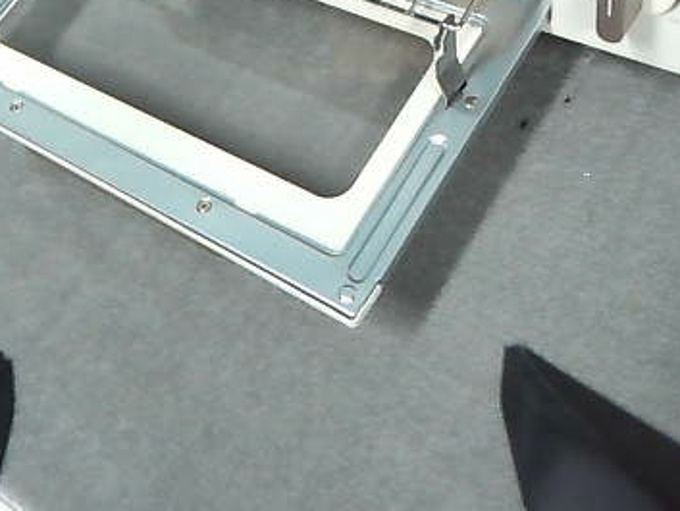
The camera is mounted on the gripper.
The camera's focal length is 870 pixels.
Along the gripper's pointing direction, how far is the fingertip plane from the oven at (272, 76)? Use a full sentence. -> Along the tool axis, the oven at (272, 76) sits beyond the tool tip by 331 mm.
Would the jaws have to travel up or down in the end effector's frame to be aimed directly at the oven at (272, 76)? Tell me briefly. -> It's down.
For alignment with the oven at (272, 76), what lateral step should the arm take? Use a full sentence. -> The side-to-side move that centers the gripper on the oven at (272, 76) is 8 mm to the right.
